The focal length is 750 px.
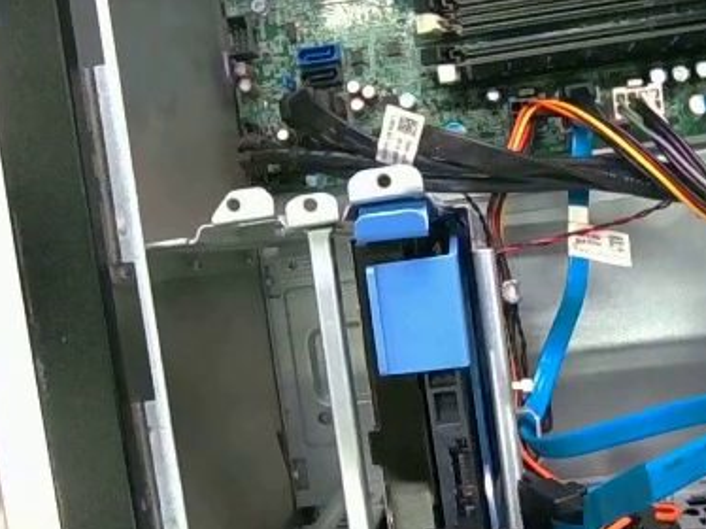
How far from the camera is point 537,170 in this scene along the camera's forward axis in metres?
0.244

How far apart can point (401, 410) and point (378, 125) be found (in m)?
0.163

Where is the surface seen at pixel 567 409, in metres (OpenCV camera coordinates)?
(0.095, 0.064, 0.323)

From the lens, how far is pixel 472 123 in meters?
0.306

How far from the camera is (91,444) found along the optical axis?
0.565 feet

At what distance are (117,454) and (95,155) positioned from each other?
67mm

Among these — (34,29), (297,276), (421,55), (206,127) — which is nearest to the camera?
(34,29)

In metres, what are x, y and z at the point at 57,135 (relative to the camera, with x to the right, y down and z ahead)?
(-0.064, -0.028, 0.171)

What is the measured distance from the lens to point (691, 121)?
11.46 inches

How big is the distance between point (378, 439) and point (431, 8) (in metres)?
0.184

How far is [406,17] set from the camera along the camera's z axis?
312 mm

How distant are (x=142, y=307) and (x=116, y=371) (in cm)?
1.5

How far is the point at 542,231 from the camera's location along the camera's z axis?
1.066 ft

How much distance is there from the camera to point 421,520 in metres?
0.180

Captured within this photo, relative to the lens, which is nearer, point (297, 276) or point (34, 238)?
point (34, 238)

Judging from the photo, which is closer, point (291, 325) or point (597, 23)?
point (597, 23)

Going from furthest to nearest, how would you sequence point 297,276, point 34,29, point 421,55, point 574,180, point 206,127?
point 297,276 → point 421,55 → point 206,127 → point 574,180 → point 34,29

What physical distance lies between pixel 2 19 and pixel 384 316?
4.18 inches

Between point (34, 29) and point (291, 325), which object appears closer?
point (34, 29)

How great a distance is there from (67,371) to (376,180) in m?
0.081

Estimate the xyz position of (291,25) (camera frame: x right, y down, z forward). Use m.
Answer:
(-0.025, -0.100, 0.318)

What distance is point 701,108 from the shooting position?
284mm

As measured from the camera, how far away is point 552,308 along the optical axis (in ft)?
1.058
